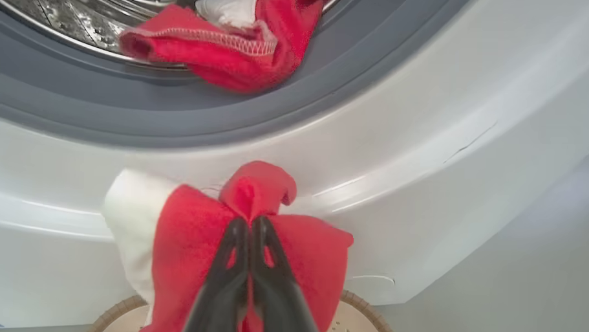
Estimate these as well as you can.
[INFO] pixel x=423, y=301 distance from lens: 18 inches
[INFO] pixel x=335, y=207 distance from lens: 10 inches
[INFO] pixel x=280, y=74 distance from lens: 7 inches
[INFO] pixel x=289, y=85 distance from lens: 7 inches
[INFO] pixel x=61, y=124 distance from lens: 7 inches
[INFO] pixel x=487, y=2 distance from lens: 7 inches
